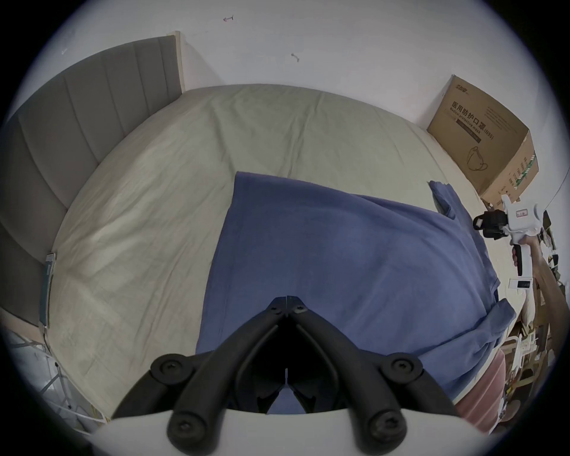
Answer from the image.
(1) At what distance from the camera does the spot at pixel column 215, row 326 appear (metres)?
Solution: 0.138 m
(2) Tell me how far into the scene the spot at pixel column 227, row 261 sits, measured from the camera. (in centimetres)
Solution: 17.5 cm
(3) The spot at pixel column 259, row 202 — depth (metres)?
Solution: 0.220 m
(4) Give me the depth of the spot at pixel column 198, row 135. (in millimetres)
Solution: 308 mm
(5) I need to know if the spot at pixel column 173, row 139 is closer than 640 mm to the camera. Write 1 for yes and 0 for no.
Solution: 1
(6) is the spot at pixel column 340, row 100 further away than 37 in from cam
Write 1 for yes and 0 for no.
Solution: 0
